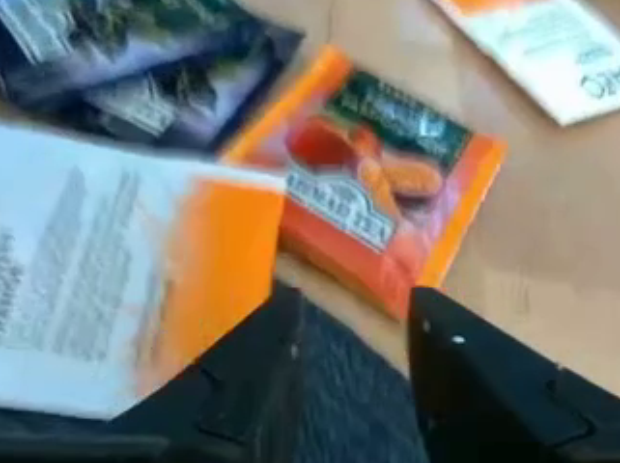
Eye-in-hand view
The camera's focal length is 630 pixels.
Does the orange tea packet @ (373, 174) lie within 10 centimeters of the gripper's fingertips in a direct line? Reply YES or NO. YES
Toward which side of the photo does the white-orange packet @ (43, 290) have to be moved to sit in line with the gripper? Right
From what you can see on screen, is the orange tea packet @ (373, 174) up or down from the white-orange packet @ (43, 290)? Up
